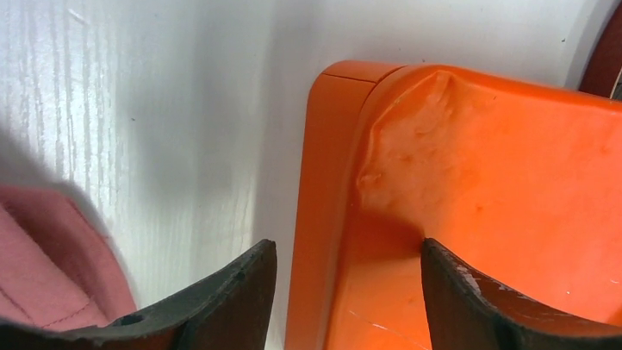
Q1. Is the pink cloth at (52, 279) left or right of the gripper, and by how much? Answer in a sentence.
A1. The horizontal offset in the image from the tool tip to the pink cloth at (52, 279) is 10.3cm left.

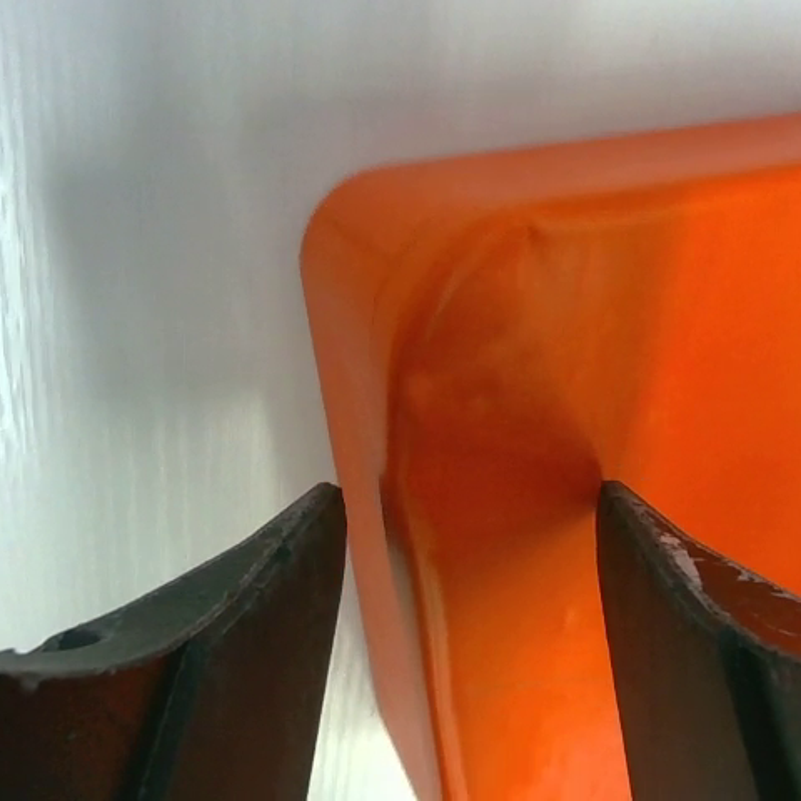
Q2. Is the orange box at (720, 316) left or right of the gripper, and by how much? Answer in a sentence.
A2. The horizontal offset in the image from the tool tip to the orange box at (720, 316) is 4.8cm right.

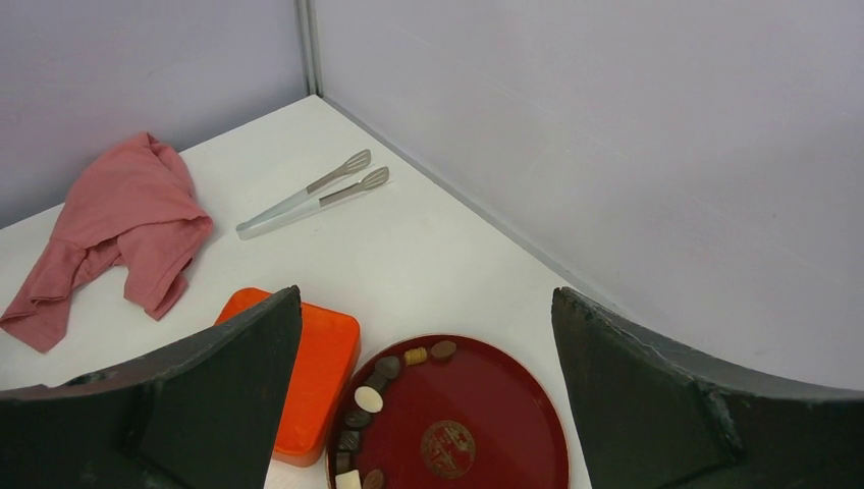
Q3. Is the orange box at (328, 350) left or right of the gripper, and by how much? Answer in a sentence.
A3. The horizontal offset in the image from the tool tip to the orange box at (328, 350) is 12.8cm left.

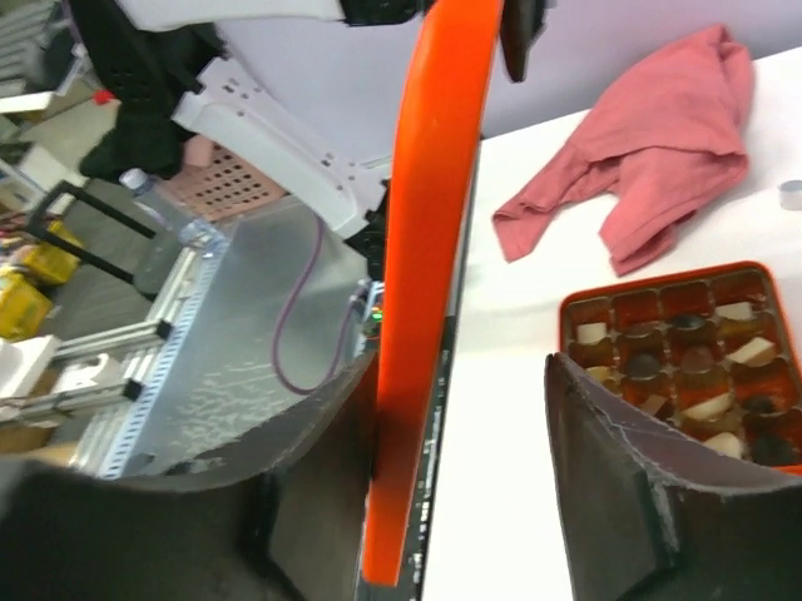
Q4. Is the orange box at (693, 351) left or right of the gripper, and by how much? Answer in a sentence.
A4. The horizontal offset in the image from the tool tip to the orange box at (693, 351) is 19.8cm right.

